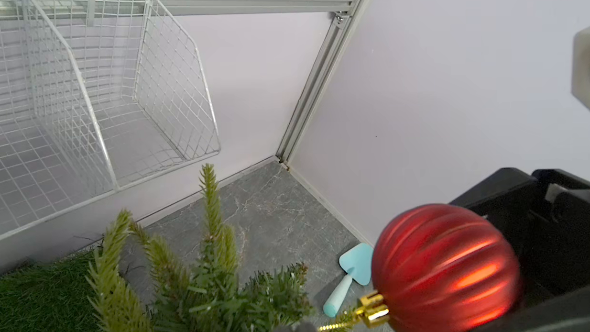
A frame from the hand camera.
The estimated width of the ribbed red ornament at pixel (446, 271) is 51 mm.
